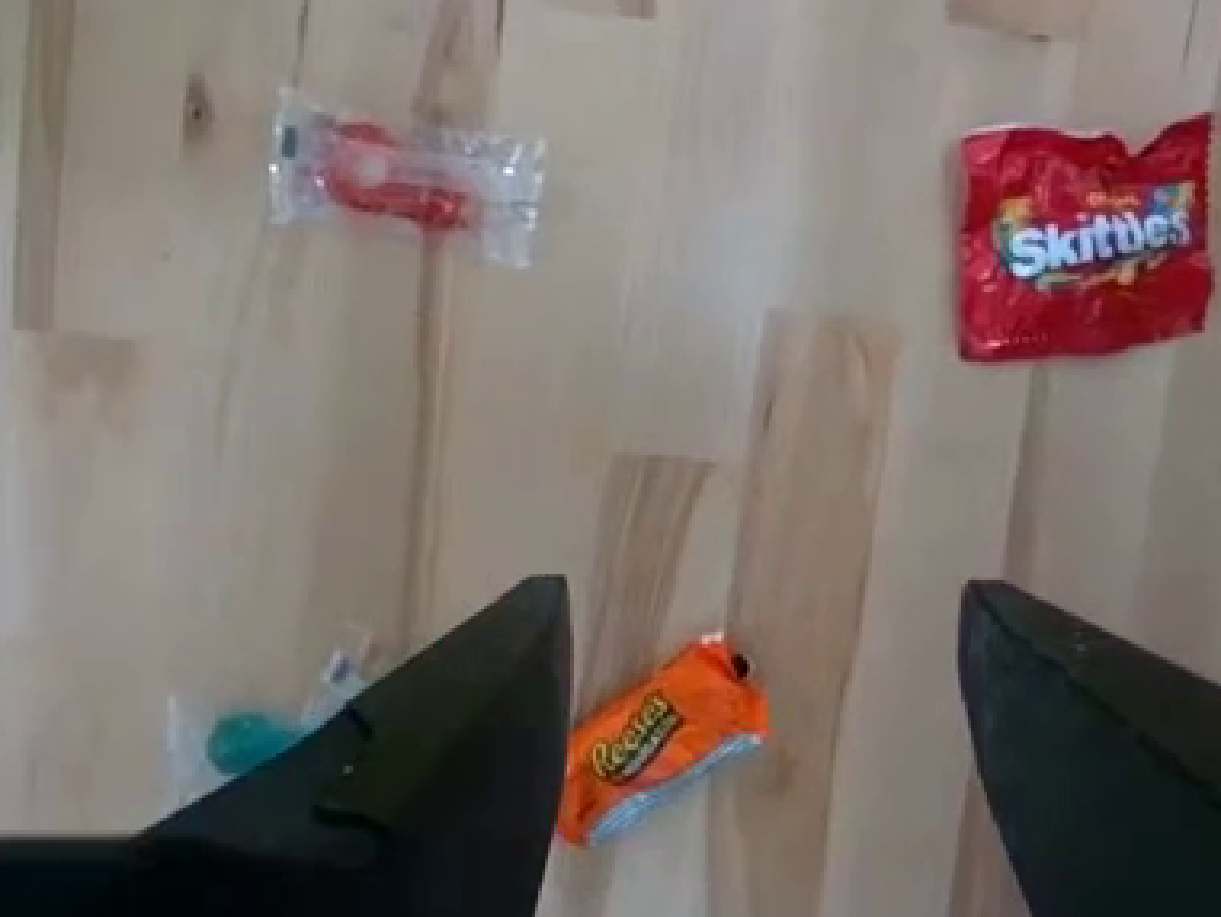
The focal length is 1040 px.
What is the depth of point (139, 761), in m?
0.316
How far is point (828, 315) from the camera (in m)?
0.319
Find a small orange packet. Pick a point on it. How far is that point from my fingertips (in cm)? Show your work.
Where the fingertips would meet: pixel (772, 624), depth ≈ 11.0 cm
Small orange packet: pixel (684, 723), depth ≈ 31.5 cm
Forward = object depth - fingertip depth = 31.5 - 11.0 = 20.5 cm
Right of the fingertips ≈ -0.8 cm
Down from the fingertips ≈ 6.6 cm
Distance = sqrt(forward^2 + right^2 + down^2) = sqrt(20.5^2 + (-0.8)^2 + 6.6^2) = 21.6 cm
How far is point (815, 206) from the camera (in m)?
0.315
